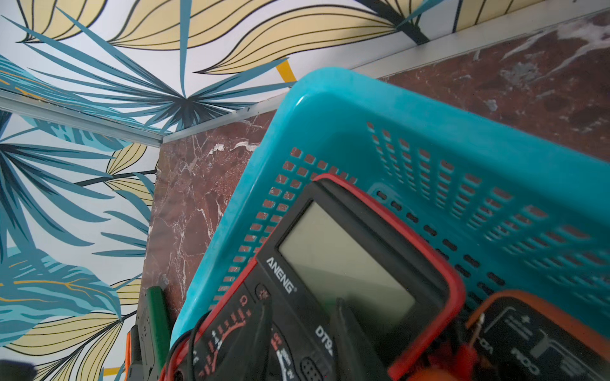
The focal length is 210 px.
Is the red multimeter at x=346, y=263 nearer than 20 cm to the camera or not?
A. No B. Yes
B
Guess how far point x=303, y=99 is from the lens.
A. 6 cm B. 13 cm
B
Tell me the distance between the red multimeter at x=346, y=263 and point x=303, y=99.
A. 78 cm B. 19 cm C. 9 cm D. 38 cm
C
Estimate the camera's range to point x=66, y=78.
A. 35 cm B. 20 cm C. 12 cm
A
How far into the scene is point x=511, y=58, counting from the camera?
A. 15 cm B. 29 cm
A
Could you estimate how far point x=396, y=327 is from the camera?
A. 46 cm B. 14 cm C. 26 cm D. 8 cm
D
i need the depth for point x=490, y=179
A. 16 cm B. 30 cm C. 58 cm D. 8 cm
D
